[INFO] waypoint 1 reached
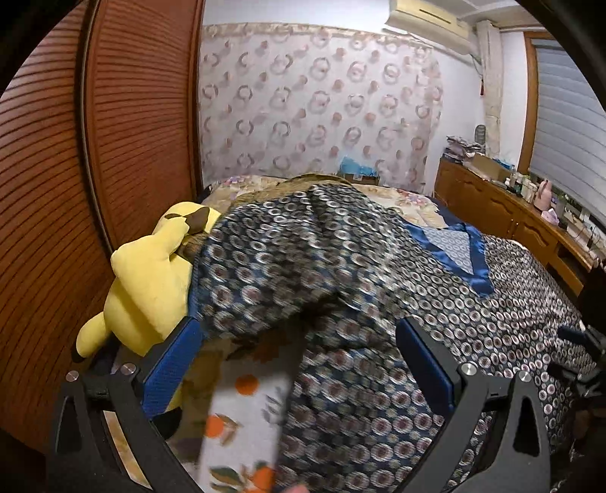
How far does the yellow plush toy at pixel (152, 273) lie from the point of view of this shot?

0.338m

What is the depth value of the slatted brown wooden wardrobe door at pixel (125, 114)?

0.489m

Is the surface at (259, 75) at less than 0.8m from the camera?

No

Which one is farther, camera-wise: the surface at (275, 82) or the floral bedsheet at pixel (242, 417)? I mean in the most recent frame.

The surface at (275, 82)

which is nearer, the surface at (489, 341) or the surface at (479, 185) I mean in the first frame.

The surface at (489, 341)

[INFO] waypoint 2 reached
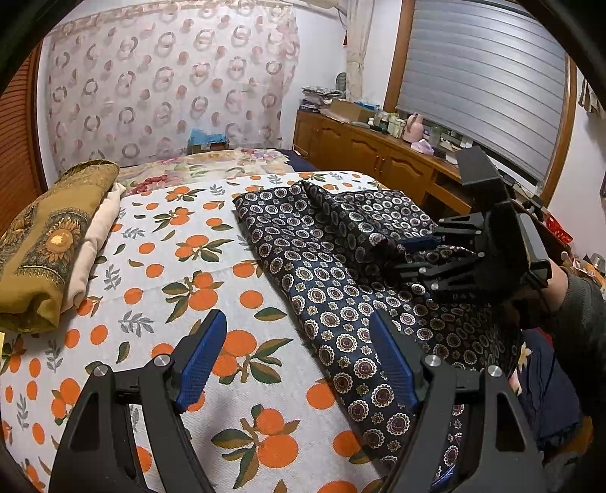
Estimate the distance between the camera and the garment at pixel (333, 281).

0.213m

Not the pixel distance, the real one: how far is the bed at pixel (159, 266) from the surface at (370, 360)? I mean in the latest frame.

0.212m

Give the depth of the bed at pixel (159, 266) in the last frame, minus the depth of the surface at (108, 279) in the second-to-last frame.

-0.318m

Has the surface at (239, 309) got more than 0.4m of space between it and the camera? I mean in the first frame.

No

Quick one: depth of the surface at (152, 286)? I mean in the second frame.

0.189m

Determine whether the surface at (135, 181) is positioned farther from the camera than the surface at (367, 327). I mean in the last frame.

Yes

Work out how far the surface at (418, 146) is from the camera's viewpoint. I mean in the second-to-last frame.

1.880m

